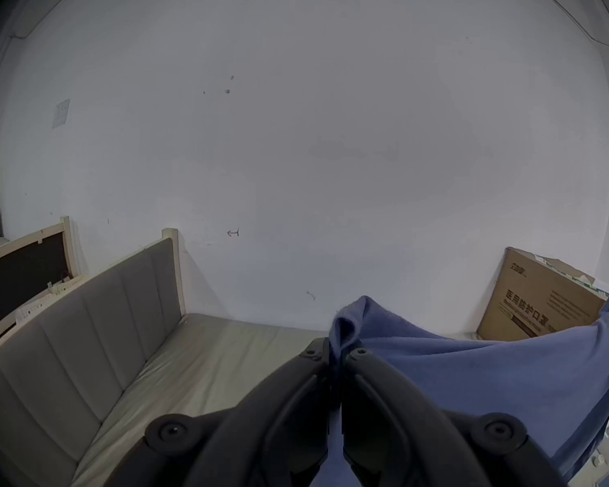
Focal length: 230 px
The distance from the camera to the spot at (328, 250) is 34.8 inches.
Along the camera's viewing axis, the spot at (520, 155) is 27.5 inches out.
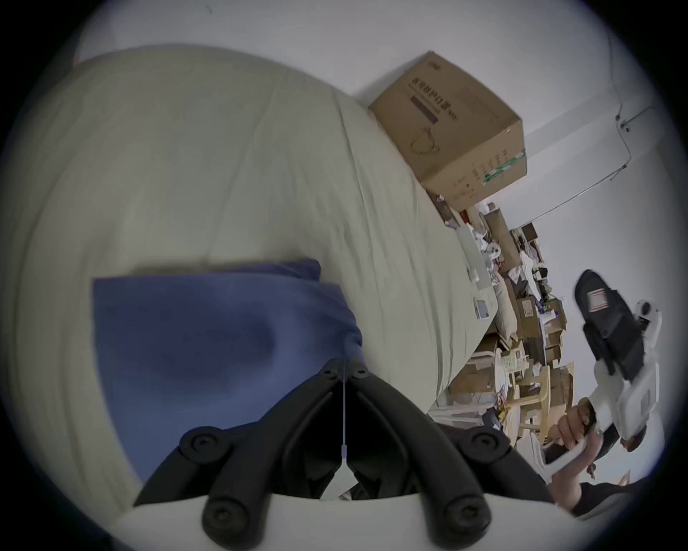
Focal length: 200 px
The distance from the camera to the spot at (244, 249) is 7.4 inches.
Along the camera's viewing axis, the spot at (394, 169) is 22.4 inches out.
